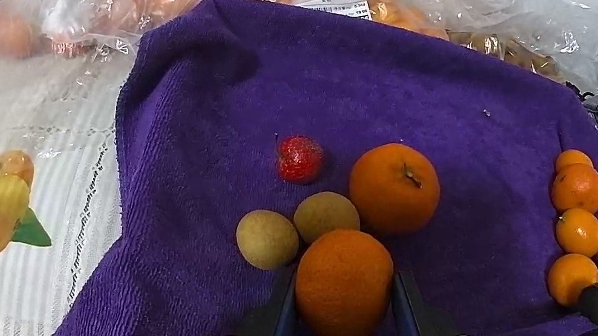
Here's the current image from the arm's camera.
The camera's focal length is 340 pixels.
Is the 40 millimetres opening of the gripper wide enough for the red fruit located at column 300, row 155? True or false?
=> True
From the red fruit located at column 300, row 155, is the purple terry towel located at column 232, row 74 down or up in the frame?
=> Up
